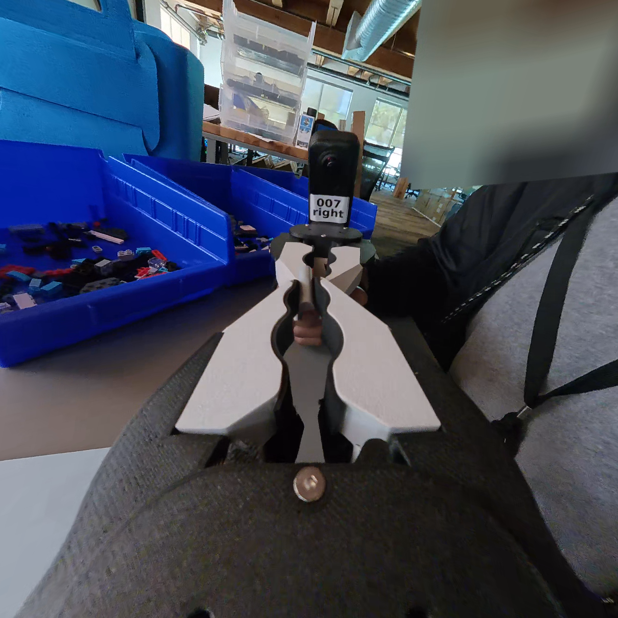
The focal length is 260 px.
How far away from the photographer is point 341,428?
0.074 m

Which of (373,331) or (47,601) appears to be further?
(373,331)

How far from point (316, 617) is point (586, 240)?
0.966 ft

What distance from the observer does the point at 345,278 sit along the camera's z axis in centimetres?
17.5

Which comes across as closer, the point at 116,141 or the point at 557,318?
the point at 557,318

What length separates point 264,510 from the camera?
4.7 centimetres

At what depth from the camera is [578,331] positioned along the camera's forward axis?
195 mm

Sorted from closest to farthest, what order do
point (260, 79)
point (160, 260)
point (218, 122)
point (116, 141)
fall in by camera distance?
point (160, 260)
point (116, 141)
point (260, 79)
point (218, 122)

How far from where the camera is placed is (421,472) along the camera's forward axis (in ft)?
0.182

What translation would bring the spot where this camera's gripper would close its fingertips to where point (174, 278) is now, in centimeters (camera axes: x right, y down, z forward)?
(-13.2, -1.4, 10.2)

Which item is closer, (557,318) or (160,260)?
(557,318)

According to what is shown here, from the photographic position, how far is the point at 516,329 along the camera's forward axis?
24.7cm

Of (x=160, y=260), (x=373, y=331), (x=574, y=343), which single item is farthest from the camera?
(x=160, y=260)

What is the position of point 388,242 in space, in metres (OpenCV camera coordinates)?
(1.077, -0.895, 3.493)

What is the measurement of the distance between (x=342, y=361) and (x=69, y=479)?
18.5 cm

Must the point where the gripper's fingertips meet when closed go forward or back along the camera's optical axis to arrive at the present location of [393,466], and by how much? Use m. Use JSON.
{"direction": "back", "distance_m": 0.100}

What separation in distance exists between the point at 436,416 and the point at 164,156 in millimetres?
587

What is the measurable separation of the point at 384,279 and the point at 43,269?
42.5 cm

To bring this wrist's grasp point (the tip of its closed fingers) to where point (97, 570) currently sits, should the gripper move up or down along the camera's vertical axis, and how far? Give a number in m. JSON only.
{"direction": "down", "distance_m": 0.057}

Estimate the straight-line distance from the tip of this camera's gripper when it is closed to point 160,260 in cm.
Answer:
28.5

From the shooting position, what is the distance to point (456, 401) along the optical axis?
0.070m

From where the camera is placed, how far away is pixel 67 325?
0.198 m

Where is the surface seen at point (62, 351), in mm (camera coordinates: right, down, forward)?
(-208, 36, 219)

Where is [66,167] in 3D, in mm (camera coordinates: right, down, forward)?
(-338, -197, 361)

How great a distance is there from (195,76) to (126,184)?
29.3cm

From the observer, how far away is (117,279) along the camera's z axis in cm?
29.3

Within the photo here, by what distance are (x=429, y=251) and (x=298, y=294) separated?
0.380 metres
